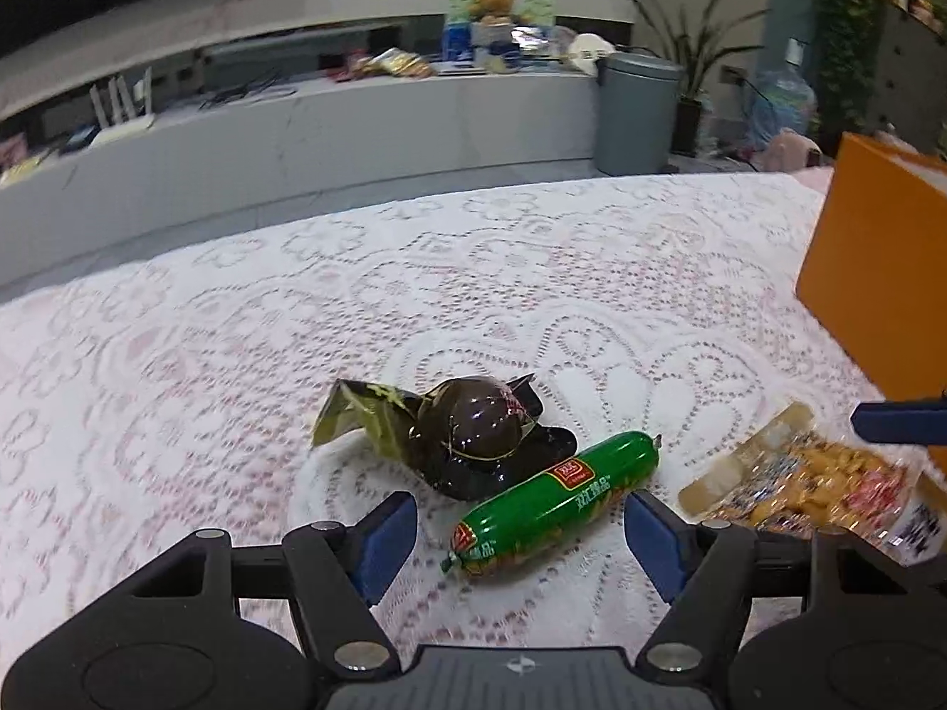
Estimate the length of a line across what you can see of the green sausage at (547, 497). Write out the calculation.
Actual size ≈ 2.1 cm
Edge pixels: (536, 476), (565, 530)
Size in pixels = sqrt((565 - 536)^2 + (530 - 476)^2) = 61 px
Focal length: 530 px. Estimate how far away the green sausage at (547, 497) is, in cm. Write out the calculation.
Depth = focal length * actual size / size in pixels = 530 * 2.1 / 61 = 18.2 cm
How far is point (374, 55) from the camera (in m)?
1.459
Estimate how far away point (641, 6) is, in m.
1.566
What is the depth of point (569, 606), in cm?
16.5
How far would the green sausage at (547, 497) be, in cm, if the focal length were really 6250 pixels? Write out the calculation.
Depth = focal length * actual size / size in pixels = 6250 * 2.1 / 61 = 215.2 cm
